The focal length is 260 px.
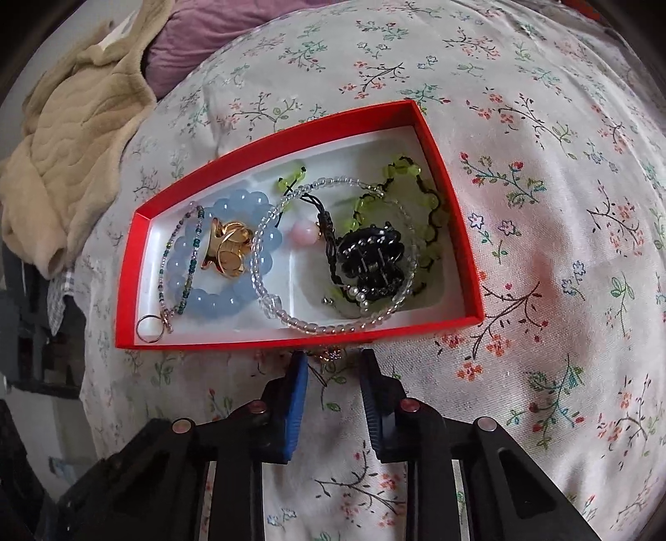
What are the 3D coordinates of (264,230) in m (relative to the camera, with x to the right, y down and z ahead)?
(-0.030, -0.027, 0.108)

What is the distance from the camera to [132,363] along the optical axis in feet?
0.584

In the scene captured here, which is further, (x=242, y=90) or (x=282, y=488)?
(x=242, y=90)

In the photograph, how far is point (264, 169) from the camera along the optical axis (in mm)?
115

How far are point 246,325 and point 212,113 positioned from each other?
228 mm

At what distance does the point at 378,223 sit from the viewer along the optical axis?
9.3 centimetres

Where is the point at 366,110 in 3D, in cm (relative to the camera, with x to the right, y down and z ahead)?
(1.3, -7.6, 8.7)

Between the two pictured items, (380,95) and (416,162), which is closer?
(416,162)

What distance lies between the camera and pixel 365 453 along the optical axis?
0.106 meters

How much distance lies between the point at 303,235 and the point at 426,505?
0.331ft

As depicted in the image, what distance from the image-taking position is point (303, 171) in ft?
0.363

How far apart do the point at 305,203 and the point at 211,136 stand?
0.584 ft

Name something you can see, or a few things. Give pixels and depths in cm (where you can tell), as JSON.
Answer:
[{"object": "clear bead bracelet", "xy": [333, 329]}, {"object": "charm", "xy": [331, 354], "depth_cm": 12.5}]

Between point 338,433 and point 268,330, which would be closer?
point 268,330

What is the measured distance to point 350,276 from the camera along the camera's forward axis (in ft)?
0.299

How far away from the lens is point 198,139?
19.9cm

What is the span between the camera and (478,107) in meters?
0.120
